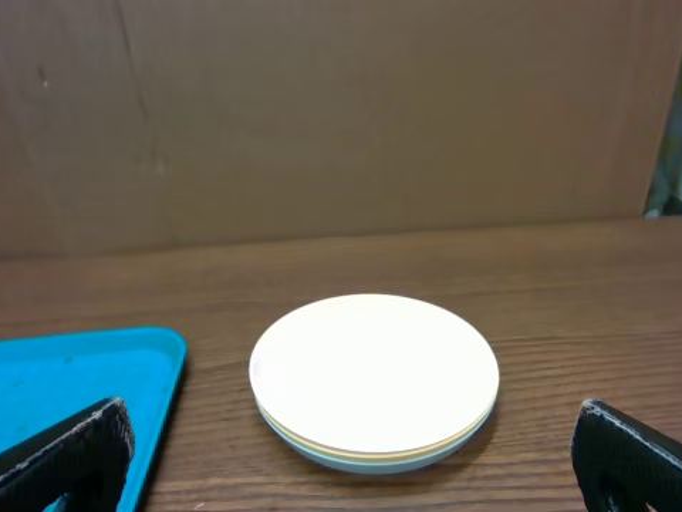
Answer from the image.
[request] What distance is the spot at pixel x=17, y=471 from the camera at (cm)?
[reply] 6.5
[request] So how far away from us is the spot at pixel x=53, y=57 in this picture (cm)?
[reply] 50.9
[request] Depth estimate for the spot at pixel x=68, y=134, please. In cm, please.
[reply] 55.0
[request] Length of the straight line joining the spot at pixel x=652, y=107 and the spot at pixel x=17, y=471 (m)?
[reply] 0.694
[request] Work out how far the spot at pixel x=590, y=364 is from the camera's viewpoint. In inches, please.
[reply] 14.3
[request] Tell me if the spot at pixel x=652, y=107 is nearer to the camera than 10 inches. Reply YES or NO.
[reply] NO
